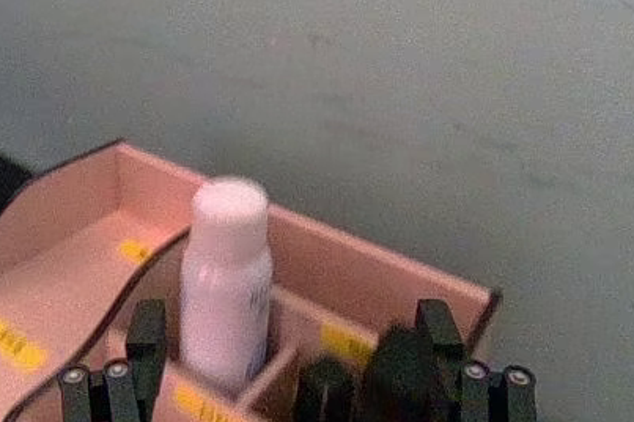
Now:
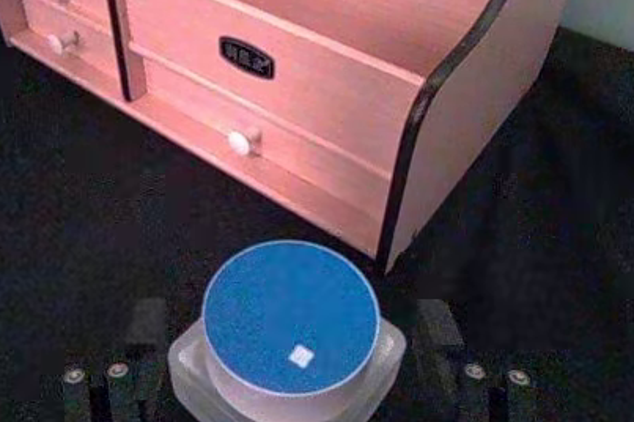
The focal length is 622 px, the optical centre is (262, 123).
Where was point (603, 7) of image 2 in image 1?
hidden
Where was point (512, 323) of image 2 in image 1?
out of view
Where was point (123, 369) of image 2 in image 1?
on the gripper
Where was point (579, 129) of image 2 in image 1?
out of view
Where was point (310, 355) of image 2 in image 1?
out of view
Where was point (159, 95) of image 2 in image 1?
out of view
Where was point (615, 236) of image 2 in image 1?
out of view
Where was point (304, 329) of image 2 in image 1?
out of view
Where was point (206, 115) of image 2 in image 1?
out of view
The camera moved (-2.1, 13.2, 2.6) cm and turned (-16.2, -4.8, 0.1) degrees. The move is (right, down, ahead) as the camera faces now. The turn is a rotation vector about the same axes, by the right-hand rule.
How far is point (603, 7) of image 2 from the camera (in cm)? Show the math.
In image 1: hidden, so can't triangulate
Estimated depth ≈ 41.0 cm
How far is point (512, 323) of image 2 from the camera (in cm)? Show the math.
In image 1: out of view, so can't triangulate
Estimated depth ≈ 24.4 cm
